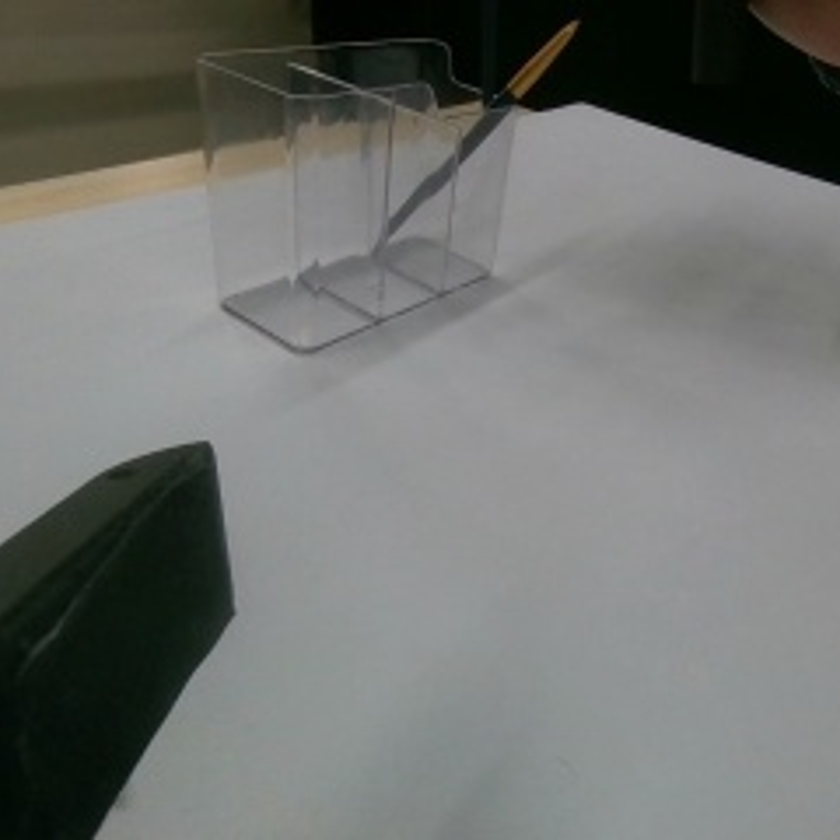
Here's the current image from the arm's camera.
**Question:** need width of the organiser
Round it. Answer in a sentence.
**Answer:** The organiser measures 13 cm across.

